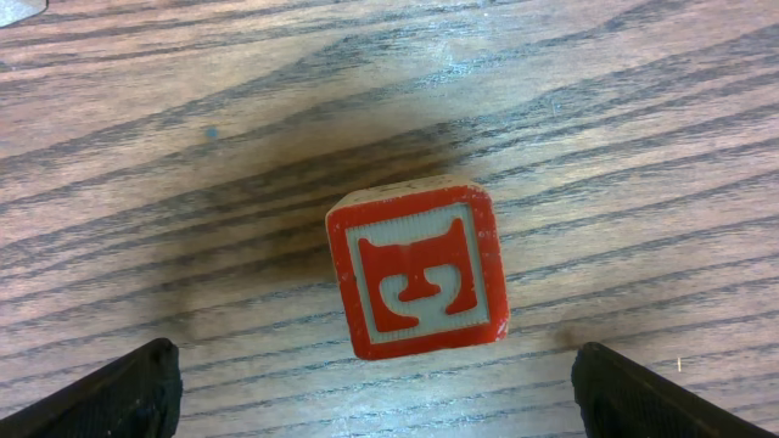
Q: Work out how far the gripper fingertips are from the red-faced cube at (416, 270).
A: About 0.03 meters straight-line.
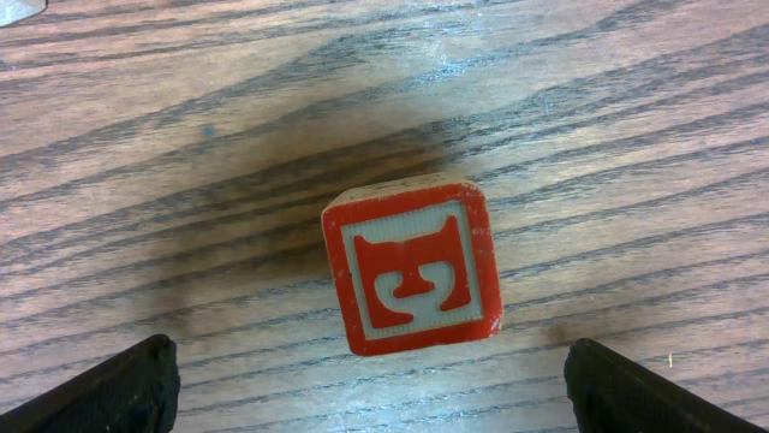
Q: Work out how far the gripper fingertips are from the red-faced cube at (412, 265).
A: About 0.04 meters straight-line.
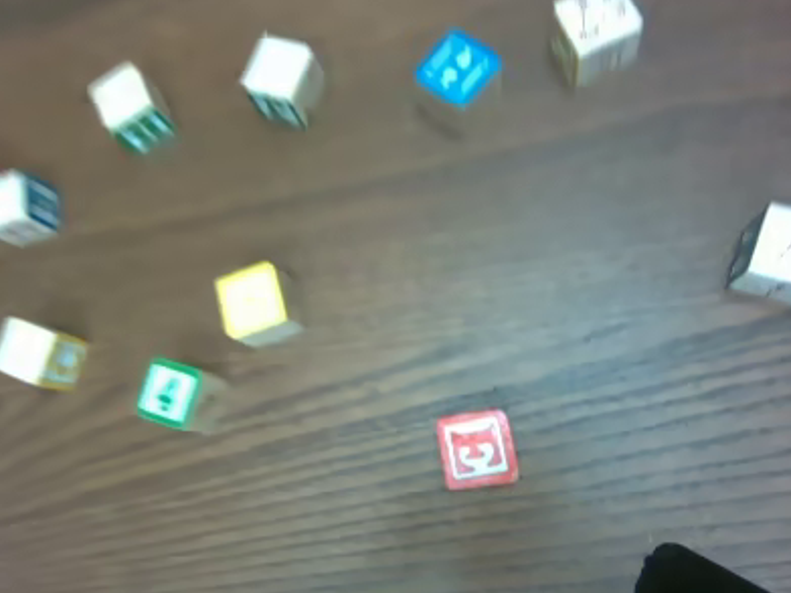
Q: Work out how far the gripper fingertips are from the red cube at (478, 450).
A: About 0.19 meters straight-line.
